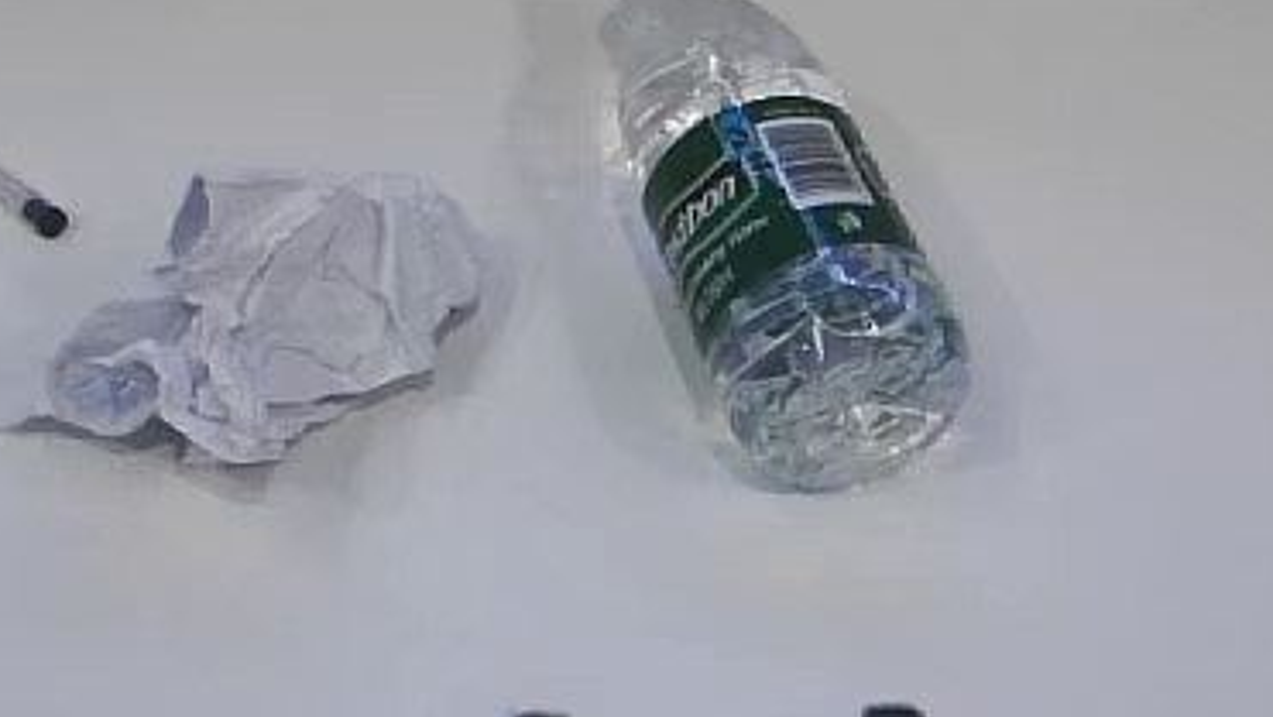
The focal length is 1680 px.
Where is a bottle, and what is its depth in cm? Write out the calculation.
Position in the image: (784, 234)
Opposite edges: (659, 275), (879, 172)
Apparent size = sqrt((879 - 659)^2 + (275 - 172)^2) = 243 px
True size ≈ 6.1 cm
Depth = focal length * true size / apparent size = 1680 * 6.1 / 243 = 42.2 cm
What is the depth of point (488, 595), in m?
0.394
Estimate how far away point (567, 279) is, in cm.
45.8
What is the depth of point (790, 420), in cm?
39.2
